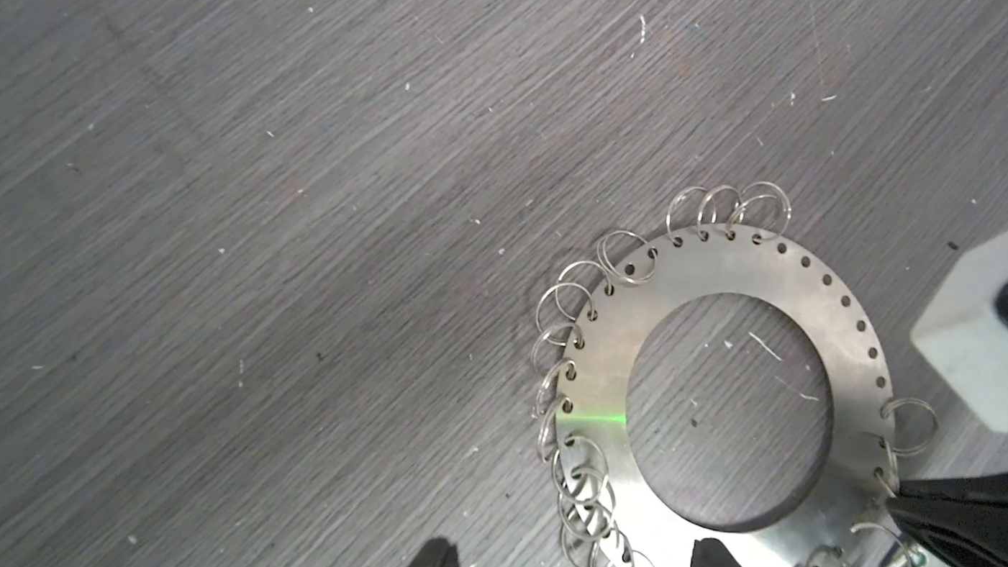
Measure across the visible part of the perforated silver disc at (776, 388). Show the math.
True span ≈ 12.6 cm
Edge pixels: (610, 479), (876, 335)
Span in the image = √((876 − 610)² + (479 − 335)²) = 302 px
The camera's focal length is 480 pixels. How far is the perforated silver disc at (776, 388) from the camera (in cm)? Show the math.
Depth = focal length × true span / span in the image = 480 × 12.6 / 302 = 20.0 cm
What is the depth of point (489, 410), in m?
0.181
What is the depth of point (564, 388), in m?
0.185
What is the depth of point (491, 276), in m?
0.187
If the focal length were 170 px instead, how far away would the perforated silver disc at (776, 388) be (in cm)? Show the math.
Depth = focal length × true span / span in the image = 170 × 12.6 / 302 = 7.1 cm
